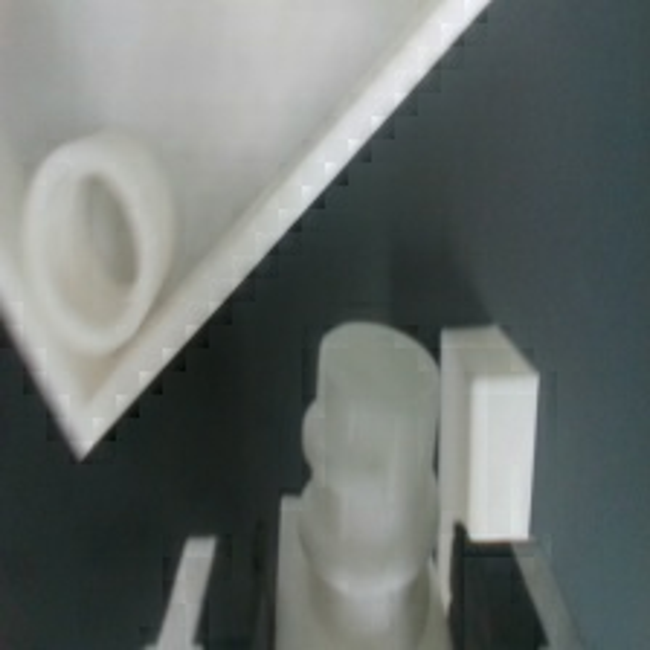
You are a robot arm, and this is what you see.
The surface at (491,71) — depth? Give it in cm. I'd estimate 14.6 centimeters.
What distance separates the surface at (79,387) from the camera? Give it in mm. That's 129 millimeters.
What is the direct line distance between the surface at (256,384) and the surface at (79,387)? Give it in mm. It's about 54 millimeters.
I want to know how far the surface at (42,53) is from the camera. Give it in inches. The camera is 5.3 inches from the surface at (42,53).
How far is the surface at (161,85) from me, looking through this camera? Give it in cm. Close to 13.8 centimeters.
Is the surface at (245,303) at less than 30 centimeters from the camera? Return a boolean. true
